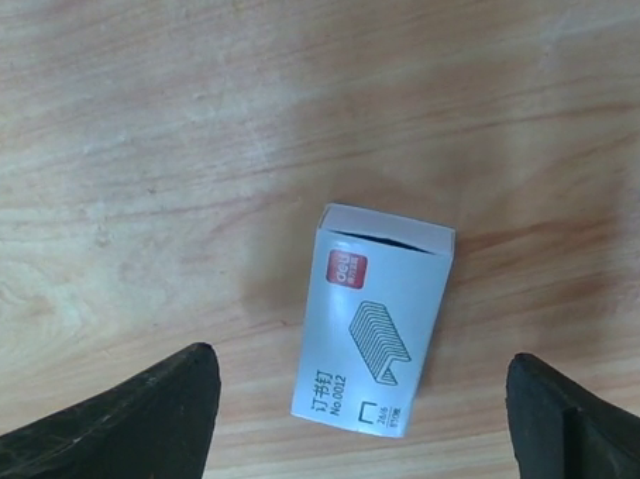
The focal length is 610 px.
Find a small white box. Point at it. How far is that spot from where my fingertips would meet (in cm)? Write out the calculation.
Where the fingertips would meet: at (360, 360), depth ≈ 14.9 cm
Small white box: at (384, 254), depth ≈ 13.0 cm
Ahead = object depth - fingertip depth = 13.0 - 14.9 = -1.9 cm
Right of the fingertips ≈ 0.6 cm
Down from the fingertips ≈ -2.5 cm
Distance = √(ahead² + right² + down²) = √((-1.9)² + 0.6² + (-2.5)²) = 3.2 cm
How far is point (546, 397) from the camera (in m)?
0.11
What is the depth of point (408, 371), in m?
0.14
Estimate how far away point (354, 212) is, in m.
0.14
